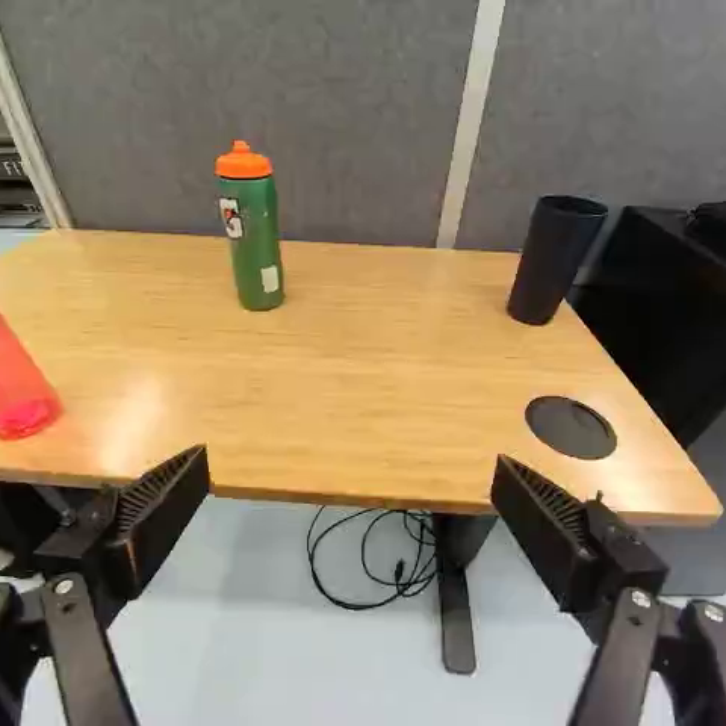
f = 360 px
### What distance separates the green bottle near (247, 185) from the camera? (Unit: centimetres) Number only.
45.8

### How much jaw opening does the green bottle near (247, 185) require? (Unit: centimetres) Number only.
6.9

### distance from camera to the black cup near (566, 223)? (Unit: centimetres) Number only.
46.7

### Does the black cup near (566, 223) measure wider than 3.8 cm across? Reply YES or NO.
YES

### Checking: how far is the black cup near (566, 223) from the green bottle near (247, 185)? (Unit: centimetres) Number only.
41.4

